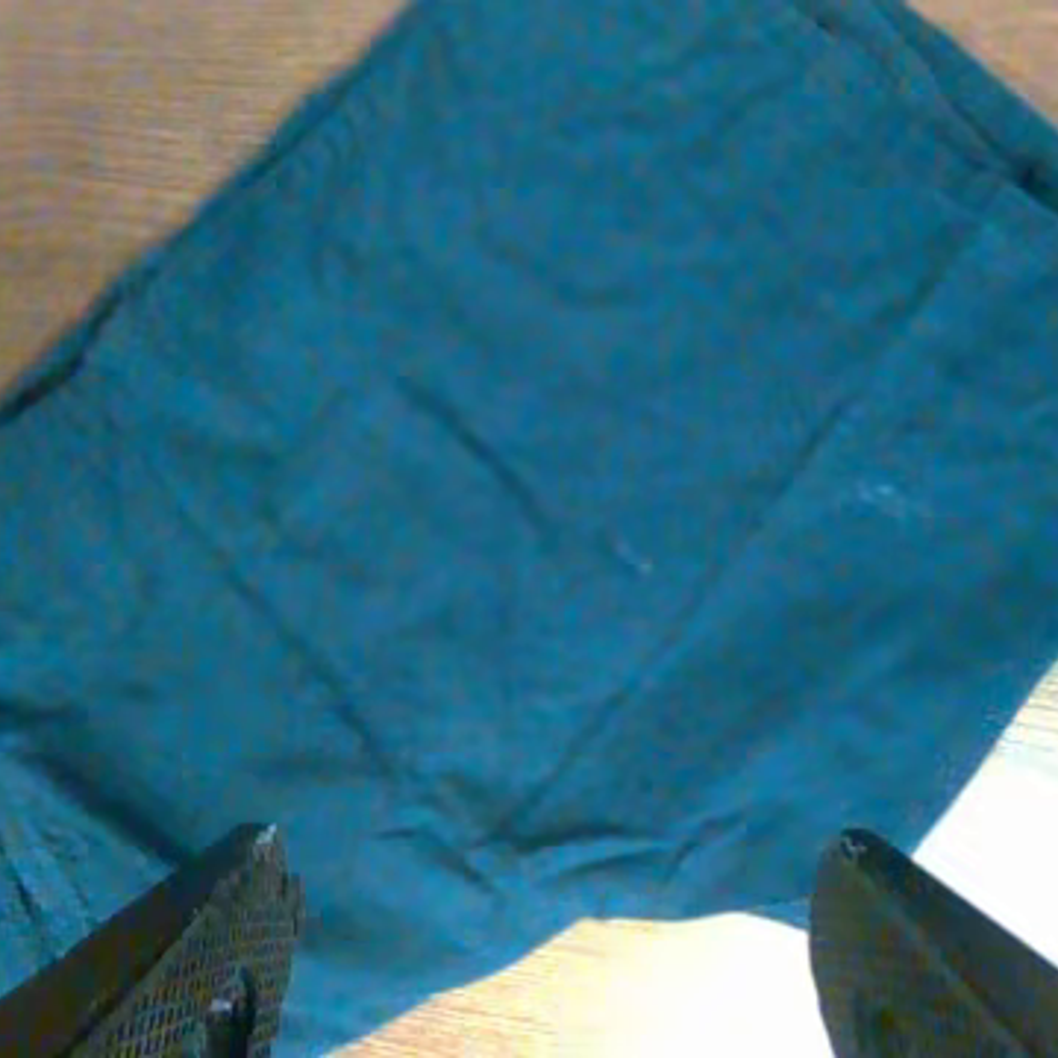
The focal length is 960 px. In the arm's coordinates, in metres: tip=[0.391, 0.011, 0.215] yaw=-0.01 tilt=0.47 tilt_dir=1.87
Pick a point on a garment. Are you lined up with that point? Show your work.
Garment: pixel (530, 542)
Going straight down, the gripper lands at: (657, 645)
Gap right in the image ~ -0.042 m
Gap up in the image ~ 0.035 m
Image right, in the arm's axes = (cos(yaw), sin(yaw)) = (cos(-0.01), sin(-0.01)) = (1.000, -0.010)
Image up, in the arm's axes = (-sin(yaw), cos(yaw)) = (0.010, 1.000)
Move = gap right * image right + gap up * image up = -0.042 * (1.000, -0.010) + 0.035 * (0.010, 1.000) = (-0.042, 0.035) m
New position = tip + move = (0.391, 0.011) + (-0.042, 0.035) = (0.349, 0.046) m
Distance to move = sqrt((-0.042)**2 + 0.035**2) = 0.055 m
Lined up (within 0.02 m)? 0.055 >= 0.02, so no
